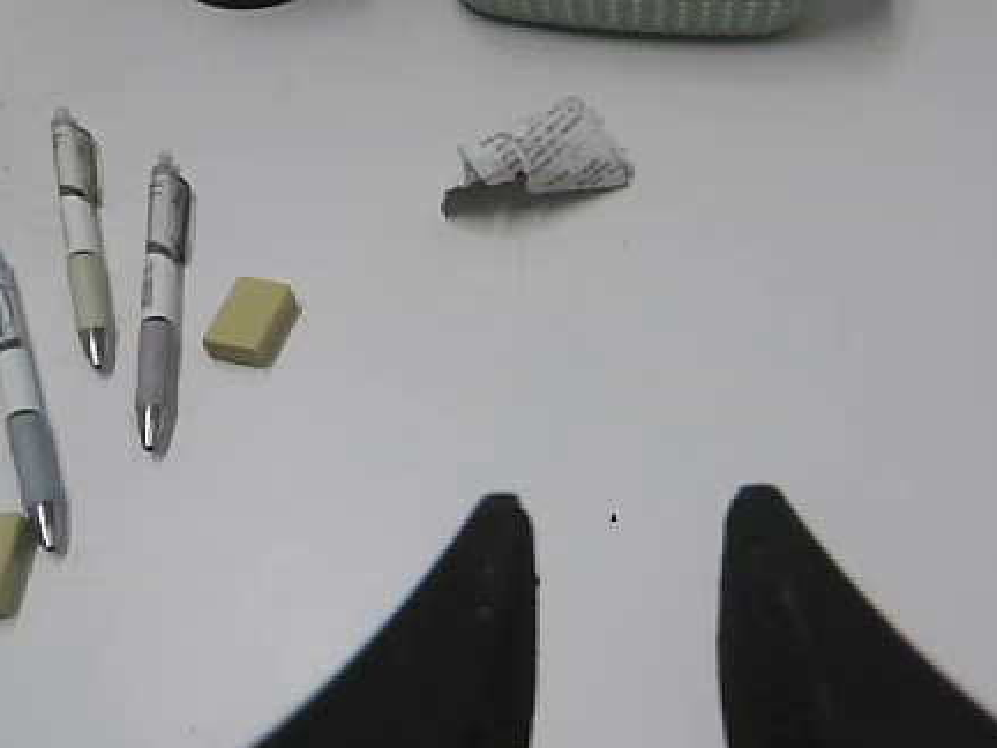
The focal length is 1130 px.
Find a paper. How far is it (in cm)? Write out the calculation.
Pixel: (561, 146)
Edges: (542, 114), (550, 192)
Size in pixels = sqrt((550 - 542)^2 + (192 - 114)^2) = 78 px
Real size ≈ 3.1 cm
Depth = focal length * real size / size in pixels = 1130 * 3.1 / 78 = 44.9 cm
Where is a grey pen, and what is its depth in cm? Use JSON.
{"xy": [33, 451], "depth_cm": 36.9}
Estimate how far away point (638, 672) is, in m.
0.34
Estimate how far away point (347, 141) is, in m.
0.47
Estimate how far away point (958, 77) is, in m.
0.50
